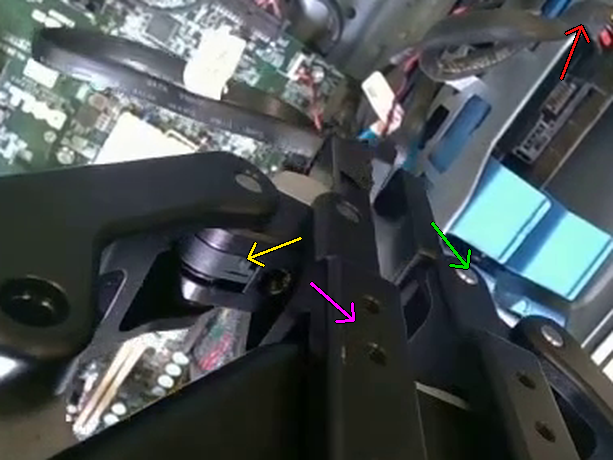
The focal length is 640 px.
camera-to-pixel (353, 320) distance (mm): 86
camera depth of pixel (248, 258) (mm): 108
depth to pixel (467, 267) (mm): 123
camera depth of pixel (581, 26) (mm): 172
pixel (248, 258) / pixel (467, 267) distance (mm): 44
